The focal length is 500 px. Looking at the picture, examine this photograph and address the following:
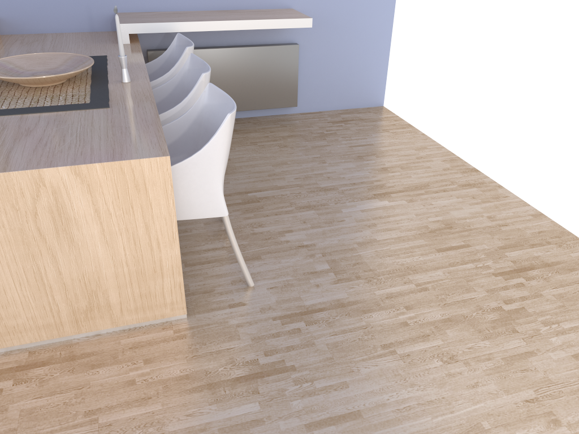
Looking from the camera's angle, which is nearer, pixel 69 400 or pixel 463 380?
pixel 69 400

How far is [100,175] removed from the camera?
1653 millimetres

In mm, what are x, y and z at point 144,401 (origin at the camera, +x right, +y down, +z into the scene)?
(-490, 624, 1694)

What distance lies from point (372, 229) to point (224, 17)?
1.86 m

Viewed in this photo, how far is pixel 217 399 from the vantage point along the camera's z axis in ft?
5.60

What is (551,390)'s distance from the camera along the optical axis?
5.80ft

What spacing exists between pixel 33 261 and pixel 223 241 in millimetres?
986

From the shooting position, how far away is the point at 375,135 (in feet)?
12.8

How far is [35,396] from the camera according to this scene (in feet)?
5.58

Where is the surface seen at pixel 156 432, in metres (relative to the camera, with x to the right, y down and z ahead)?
(-0.42, 0.68, 1.59)

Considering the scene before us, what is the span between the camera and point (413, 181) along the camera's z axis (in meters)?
3.20

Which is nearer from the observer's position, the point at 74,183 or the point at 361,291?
the point at 74,183

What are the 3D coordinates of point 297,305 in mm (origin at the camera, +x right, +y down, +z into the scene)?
(35, 377, 2137)

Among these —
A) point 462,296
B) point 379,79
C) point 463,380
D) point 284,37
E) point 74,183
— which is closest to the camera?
point 74,183

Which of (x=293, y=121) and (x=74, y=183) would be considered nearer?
(x=74, y=183)

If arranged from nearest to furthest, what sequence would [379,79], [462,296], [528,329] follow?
[528,329]
[462,296]
[379,79]

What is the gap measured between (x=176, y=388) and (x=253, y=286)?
0.62m

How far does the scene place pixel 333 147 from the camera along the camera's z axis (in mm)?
3656

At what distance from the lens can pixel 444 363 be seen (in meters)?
1.87

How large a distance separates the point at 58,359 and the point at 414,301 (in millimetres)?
1438

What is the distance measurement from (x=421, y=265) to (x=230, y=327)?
976 millimetres

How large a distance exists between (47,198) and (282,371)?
1004 millimetres

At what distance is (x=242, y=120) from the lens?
13.5ft
